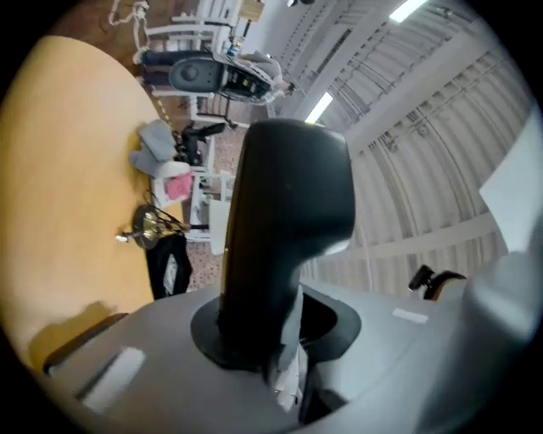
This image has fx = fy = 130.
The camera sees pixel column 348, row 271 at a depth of 191.4 cm.
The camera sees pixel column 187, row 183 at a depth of 44.1 cm.
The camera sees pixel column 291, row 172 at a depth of 5.5 cm.
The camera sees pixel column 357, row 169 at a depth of 185.3 cm.
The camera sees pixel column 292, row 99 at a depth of 318.9 cm.
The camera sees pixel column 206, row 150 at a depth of 206.7 cm.
